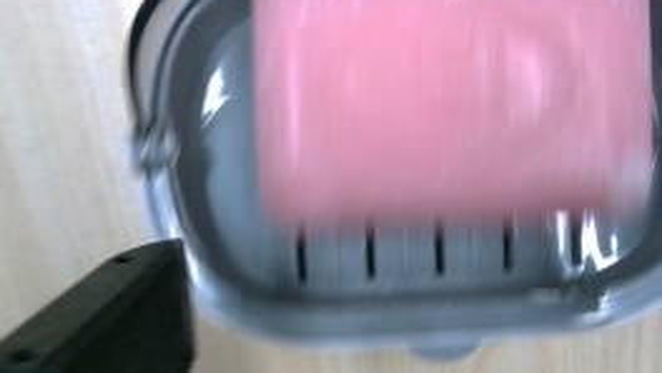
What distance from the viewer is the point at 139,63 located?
11.8cm

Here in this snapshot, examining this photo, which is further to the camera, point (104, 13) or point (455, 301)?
point (104, 13)

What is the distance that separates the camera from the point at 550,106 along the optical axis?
101 millimetres

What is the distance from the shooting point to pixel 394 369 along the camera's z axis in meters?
0.185

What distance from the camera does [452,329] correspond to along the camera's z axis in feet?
0.377

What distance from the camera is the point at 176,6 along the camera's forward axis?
12.0 cm

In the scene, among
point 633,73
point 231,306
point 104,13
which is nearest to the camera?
point 633,73

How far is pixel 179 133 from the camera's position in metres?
0.126

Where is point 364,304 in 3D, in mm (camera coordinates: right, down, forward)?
(8, 26, 120)

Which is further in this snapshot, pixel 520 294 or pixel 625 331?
pixel 625 331

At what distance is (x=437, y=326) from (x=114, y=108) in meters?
0.112

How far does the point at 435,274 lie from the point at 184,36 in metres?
0.075

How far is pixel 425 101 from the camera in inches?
4.05

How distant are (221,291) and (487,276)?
60 mm

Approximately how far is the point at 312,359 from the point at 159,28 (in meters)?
0.117

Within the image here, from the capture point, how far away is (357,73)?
0.104 m

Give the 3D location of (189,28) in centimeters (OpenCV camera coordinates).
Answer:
(-3.0, -3.4, 12.4)

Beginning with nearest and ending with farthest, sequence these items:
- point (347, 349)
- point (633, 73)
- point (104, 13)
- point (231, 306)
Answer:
1. point (633, 73)
2. point (231, 306)
3. point (104, 13)
4. point (347, 349)

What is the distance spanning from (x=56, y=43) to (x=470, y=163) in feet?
0.403

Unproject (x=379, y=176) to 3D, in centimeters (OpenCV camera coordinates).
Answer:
(1.0, -0.2, 10.5)

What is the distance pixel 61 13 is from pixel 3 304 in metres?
0.095

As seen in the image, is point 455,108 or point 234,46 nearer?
point 455,108

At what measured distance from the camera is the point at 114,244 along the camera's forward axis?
17.8cm
